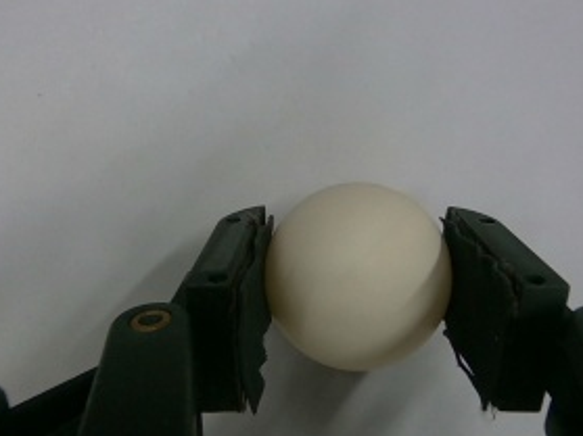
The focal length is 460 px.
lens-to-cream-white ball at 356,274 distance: 7 centimetres
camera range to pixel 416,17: 15 centimetres
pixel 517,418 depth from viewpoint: 11 centimetres
